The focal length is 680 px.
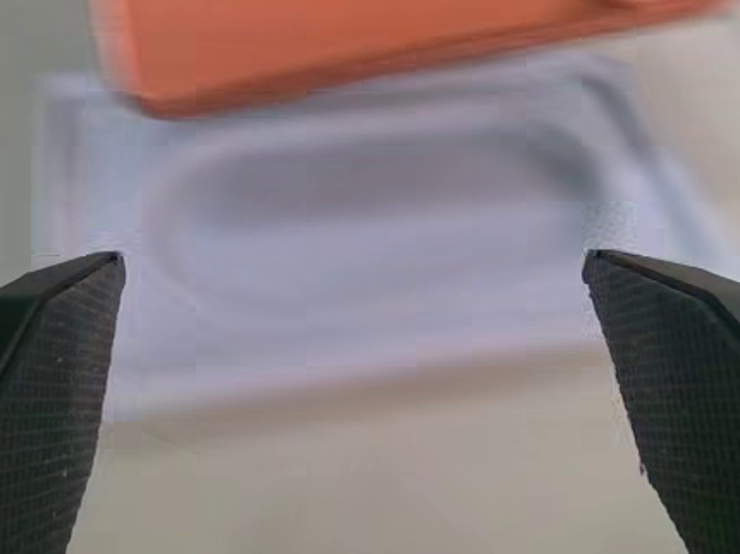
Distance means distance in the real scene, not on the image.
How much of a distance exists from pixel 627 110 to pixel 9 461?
0.25m

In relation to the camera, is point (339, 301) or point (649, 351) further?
point (339, 301)

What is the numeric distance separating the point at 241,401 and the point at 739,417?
11.5 centimetres

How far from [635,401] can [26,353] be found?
2.97 inches

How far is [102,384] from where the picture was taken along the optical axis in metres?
0.09

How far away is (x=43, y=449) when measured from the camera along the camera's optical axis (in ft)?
0.23

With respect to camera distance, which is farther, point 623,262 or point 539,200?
point 539,200

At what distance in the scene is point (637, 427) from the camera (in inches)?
3.69

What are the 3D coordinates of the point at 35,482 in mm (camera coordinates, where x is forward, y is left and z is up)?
(67, 34, -21)

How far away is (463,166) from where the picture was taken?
0.23 metres

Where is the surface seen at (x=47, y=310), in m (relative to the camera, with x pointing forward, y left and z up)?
(0.071, 0.035, -0.004)

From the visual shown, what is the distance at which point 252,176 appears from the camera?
20.6 cm

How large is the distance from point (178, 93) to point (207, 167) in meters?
0.05

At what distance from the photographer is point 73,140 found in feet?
0.65

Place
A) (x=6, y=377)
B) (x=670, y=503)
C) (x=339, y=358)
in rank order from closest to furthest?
(x=6, y=377), (x=670, y=503), (x=339, y=358)

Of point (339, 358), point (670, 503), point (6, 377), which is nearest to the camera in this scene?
point (6, 377)

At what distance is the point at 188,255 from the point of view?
18.8 cm

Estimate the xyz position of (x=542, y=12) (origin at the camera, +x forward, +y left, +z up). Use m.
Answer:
(0.171, -0.043, 0.067)

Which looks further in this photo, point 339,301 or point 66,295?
point 339,301

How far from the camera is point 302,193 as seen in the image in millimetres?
206

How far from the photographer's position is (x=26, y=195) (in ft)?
0.61

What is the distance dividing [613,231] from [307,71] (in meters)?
0.12

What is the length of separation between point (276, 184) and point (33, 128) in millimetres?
77
